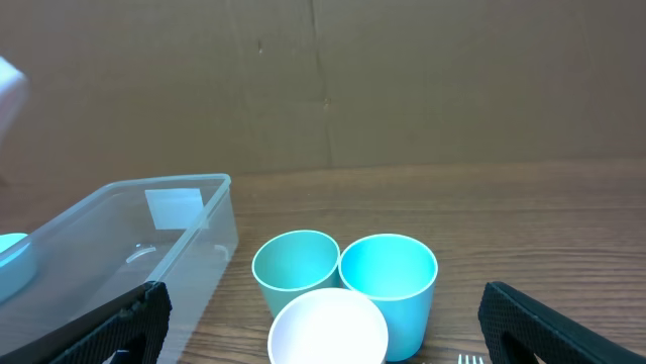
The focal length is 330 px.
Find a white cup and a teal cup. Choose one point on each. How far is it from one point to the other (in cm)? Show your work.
White cup: pixel (328, 330), depth: about 22.2 cm
Teal cup: pixel (389, 263), depth: about 29.5 cm
Gap across the image: about 6.3 cm
Depth gap = 29.5 - 22.2 = 7.3 cm
Distance = sqrt(gap across the image^2 + depth gap^2) = sqrt(6.3^2 + 7.3^2) = 9.6 cm
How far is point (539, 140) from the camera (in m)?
0.547
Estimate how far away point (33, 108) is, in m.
0.682
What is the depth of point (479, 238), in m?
0.400
